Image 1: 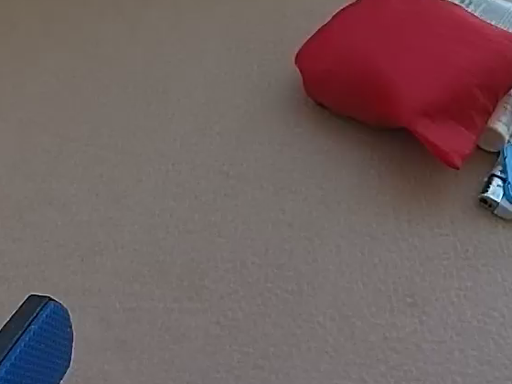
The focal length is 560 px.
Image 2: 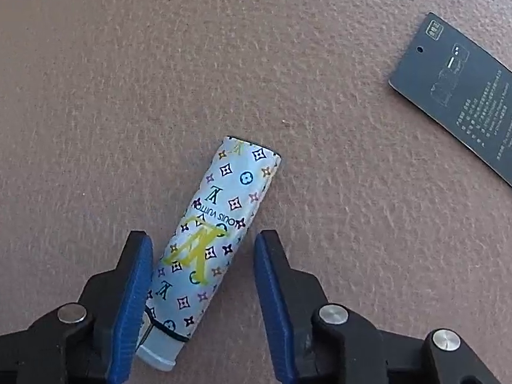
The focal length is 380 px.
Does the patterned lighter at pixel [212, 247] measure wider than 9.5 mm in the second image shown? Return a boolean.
true
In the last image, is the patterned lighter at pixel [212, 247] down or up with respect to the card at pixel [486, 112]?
down
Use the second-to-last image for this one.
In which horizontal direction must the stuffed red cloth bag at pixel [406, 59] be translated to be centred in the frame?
left
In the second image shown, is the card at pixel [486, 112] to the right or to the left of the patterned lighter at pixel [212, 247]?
right
